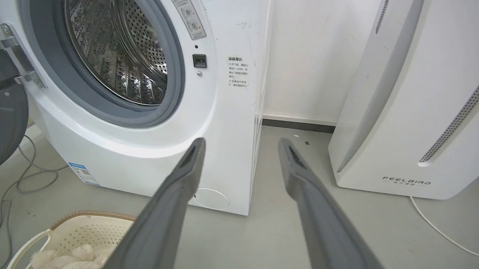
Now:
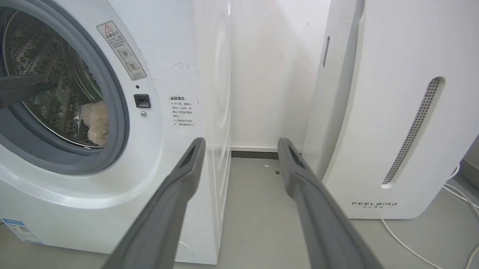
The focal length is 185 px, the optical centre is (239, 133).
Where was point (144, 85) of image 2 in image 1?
[202, 45]
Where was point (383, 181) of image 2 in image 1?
[420, 159]
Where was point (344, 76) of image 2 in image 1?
[400, 45]
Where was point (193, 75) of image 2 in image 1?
[254, 35]
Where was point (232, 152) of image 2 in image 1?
[264, 120]
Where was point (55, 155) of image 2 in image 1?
[114, 110]
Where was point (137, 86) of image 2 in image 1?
[196, 46]
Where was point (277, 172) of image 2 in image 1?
[306, 143]
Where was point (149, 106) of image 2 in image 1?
[205, 66]
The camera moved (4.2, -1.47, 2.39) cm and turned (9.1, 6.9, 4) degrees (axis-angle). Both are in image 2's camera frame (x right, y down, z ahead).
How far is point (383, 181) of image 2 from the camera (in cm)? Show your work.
In image 1: (420, 159)
Lens distortion: too large to triangulate
Estimated depth ≈ 52.2 cm
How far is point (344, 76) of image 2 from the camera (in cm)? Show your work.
In image 1: (400, 45)
Lens distortion: too large to triangulate
Estimated depth ≈ 42.3 cm
